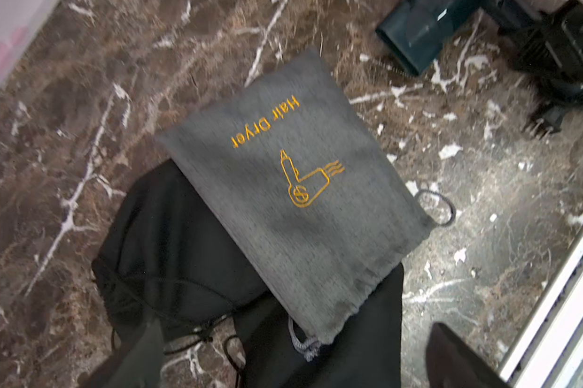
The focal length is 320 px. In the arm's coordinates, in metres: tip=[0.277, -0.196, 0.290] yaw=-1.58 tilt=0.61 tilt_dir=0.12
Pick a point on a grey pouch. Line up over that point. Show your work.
Grey pouch: at (278, 154)
Going straight down, the gripper lands at: (311, 247)
Gap right in the image ~ -0.037 m
Gap up in the image ~ 0.088 m
Image right, in the arm's axes = (cos(yaw), sin(yaw)) = (cos(-1.58), sin(-1.58)) = (-0.009, -1.000)
Image up, in the arm's axes = (-sin(yaw), cos(yaw)) = (1.000, -0.009)
Move = gap right * image right + gap up * image up = -0.037 * (-0.009, -1.000) + 0.088 * (1.000, -0.009) = (0.088, 0.036) m
Goal = tip + move = (0.277, -0.196) + (0.088, 0.036) = (0.365, -0.160) m
Distance to move = sqrt(0.088**2 + 0.036**2) = 0.095 m
Already lined up (within 0.02 m)? 0.095 >= 0.02, so no
